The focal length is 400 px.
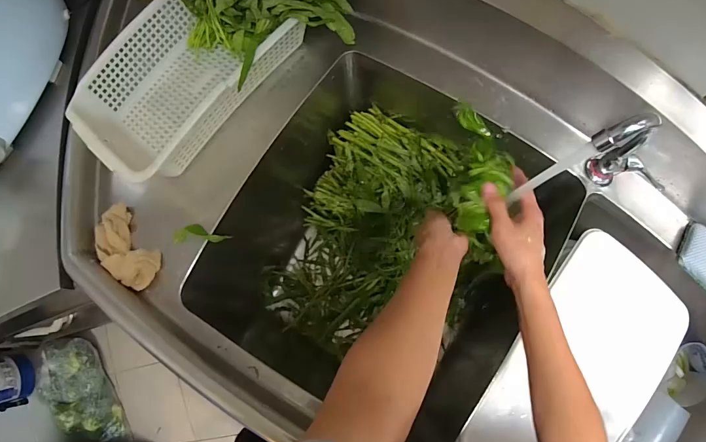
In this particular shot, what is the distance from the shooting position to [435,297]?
38.3cm

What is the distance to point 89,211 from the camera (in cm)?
53.4

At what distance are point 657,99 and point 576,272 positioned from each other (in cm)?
26.0

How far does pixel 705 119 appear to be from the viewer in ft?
1.11

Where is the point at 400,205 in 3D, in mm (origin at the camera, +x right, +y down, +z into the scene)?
(82, -27, 698)

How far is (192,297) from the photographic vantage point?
0.89m

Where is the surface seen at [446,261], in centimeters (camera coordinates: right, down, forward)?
(10.0, 4.2, 42.1)

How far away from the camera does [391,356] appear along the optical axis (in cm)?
29.6

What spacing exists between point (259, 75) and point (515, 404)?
0.57 metres

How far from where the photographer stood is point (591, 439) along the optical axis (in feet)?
0.92

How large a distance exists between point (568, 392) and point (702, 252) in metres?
0.35

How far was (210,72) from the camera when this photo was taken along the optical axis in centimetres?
59.0

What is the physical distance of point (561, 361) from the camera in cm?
32.5

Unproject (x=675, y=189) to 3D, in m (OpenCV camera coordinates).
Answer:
(0.464, -0.071, 0.450)

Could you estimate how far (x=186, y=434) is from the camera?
1235 mm

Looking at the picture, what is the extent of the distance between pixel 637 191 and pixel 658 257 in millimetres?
179
